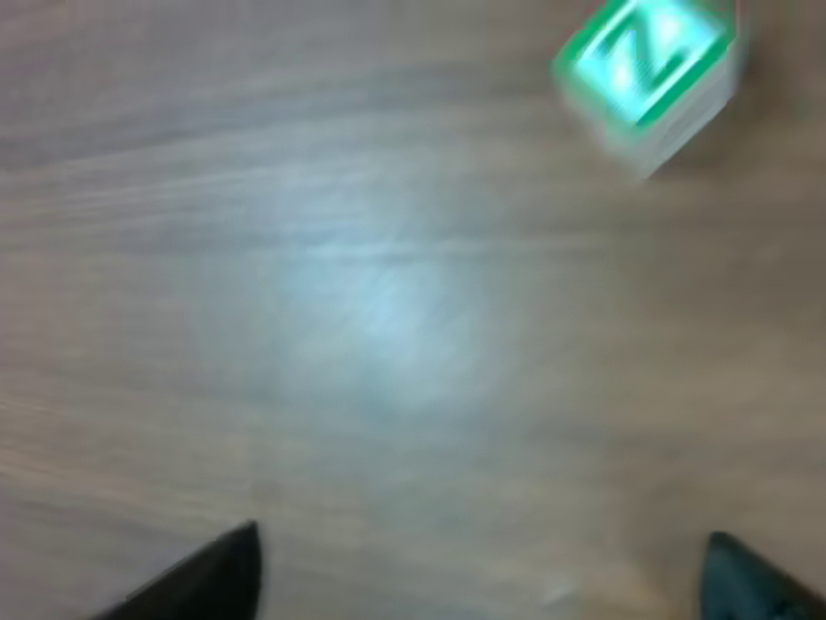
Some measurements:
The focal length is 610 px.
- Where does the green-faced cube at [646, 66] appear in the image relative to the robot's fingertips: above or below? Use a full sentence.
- The green-faced cube at [646, 66] appears above the robot's fingertips in the image.
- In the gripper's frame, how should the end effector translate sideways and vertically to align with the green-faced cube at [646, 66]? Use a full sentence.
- The in-plane displacement from the gripper axis to the green-faced cube at [646, 66] amounts to 3.8 cm right and 7.0 cm up.
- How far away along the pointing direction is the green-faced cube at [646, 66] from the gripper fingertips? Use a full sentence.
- Along where the gripper points, the separation between its tips and the green-faced cube at [646, 66] is 8.0 cm.
